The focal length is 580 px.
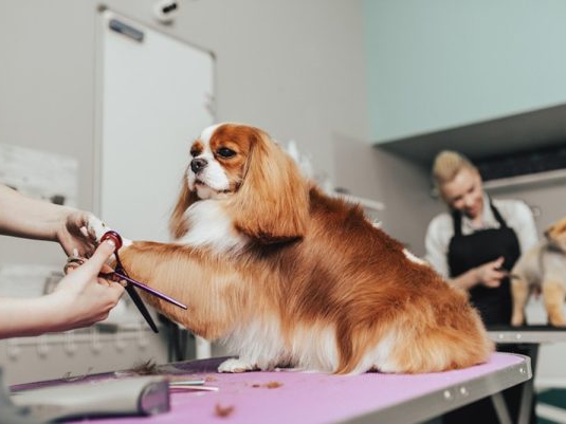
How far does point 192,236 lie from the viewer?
1189 mm

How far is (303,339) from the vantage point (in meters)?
1.14

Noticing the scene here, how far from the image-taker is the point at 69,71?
216cm

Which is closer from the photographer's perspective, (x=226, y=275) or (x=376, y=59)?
(x=226, y=275)

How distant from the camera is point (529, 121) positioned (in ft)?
11.7

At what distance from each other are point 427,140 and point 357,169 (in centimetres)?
56

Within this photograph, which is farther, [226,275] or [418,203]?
[418,203]

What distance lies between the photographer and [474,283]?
276 cm

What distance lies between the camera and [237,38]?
3.01 meters

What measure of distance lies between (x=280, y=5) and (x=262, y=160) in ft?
7.81

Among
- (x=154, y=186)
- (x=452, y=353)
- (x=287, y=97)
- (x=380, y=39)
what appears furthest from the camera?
(x=380, y=39)

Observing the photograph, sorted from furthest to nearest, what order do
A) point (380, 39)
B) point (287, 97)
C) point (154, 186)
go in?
point (380, 39) → point (287, 97) → point (154, 186)

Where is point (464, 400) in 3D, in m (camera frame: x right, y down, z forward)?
(0.28, 0.29, 0.91)

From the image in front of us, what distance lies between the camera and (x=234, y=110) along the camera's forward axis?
2.90 m

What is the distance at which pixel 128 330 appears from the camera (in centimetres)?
220

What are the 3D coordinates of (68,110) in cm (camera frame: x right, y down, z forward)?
(-78, -37, 214)

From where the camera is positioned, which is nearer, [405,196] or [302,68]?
[302,68]

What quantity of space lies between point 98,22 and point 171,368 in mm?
1538

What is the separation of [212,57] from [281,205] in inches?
71.4

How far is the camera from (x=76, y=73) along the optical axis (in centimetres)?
218

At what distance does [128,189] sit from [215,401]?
5.31 ft

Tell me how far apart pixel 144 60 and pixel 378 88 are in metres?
2.03

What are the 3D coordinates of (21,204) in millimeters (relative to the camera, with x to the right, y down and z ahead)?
(-532, -15, 1195)
